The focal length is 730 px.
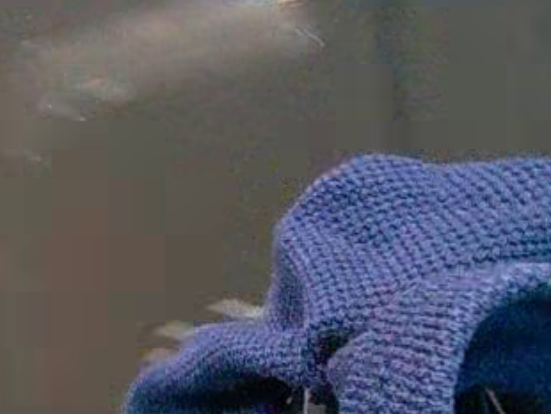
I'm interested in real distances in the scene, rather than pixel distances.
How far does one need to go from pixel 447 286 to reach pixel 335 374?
1.5cm

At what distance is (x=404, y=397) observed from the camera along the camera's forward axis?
66 millimetres

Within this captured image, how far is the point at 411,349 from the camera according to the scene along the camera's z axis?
6.8cm

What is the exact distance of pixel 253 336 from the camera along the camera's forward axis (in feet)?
0.324

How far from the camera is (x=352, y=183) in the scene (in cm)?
9.8

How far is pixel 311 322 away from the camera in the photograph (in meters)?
0.087

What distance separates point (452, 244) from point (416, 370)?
0.022 metres

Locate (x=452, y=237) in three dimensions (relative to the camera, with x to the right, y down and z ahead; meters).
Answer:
(0.021, 0.004, 0.085)

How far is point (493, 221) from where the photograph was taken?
0.277 feet

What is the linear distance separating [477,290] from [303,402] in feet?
0.091

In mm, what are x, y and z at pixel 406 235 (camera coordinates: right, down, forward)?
(16, 4, 89)

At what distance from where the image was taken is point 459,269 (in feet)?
0.263

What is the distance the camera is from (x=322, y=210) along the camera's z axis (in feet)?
0.320

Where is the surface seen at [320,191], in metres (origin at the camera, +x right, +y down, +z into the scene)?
(0.006, -0.002, 0.099)

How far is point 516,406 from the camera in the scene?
83 mm
